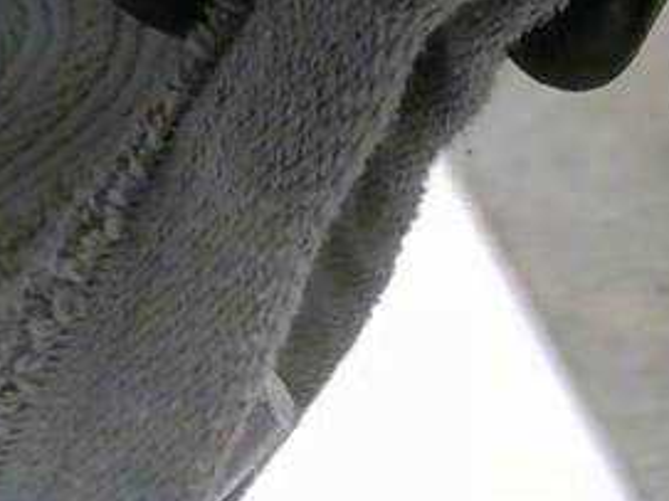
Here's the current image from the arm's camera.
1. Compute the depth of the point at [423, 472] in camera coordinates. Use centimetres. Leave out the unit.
56.6
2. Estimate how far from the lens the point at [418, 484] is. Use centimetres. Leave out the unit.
55.8
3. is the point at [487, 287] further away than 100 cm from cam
Nope.
